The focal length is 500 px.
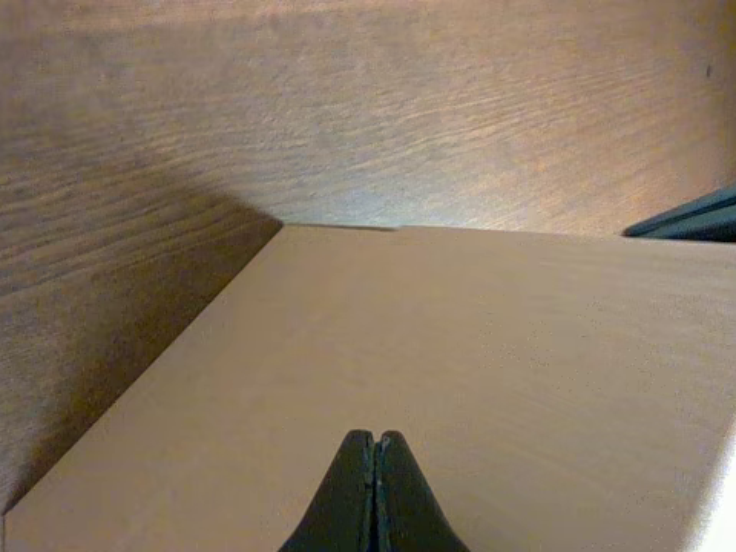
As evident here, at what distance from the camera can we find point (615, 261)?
0.128 meters

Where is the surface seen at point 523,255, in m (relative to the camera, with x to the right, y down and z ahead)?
(0.047, -0.006, 0.150)

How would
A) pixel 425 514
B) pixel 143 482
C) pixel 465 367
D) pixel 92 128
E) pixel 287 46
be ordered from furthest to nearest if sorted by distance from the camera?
pixel 287 46 → pixel 92 128 → pixel 143 482 → pixel 465 367 → pixel 425 514

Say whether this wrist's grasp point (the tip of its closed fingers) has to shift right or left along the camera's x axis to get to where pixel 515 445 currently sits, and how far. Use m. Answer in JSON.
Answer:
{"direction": "right", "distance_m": 0.030}

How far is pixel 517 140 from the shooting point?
400 millimetres

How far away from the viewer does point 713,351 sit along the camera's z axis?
0.096 m

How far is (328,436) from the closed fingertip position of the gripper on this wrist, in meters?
0.046

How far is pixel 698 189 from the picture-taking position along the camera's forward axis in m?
0.621

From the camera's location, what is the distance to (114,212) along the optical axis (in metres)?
0.235

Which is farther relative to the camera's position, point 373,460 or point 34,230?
point 34,230

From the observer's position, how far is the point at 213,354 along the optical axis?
21.7 cm

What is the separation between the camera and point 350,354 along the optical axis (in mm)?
161

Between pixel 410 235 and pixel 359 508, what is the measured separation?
14.2 centimetres

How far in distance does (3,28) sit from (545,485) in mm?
256

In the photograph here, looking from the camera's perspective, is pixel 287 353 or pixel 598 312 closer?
pixel 598 312

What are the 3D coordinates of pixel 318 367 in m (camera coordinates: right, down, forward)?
(-0.016, 0.030, 0.166)

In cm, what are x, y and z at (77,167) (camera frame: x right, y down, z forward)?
(-13.0, -4.8, 22.5)

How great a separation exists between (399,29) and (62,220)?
22.7 centimetres

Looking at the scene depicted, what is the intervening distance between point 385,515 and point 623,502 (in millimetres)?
48

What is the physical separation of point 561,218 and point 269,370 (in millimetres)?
351

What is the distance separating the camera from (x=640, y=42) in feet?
1.636

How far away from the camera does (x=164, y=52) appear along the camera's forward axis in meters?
0.241

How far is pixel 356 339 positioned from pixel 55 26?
189 millimetres

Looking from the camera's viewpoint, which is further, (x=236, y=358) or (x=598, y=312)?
(x=236, y=358)

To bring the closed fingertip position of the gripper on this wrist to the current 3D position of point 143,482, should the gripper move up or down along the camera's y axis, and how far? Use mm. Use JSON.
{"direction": "down", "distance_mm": 39}

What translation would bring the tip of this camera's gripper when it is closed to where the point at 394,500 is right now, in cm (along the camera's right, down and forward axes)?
(0.2, -0.4, -2.9)

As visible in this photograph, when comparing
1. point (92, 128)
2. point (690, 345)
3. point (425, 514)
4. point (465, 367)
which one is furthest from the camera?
point (92, 128)
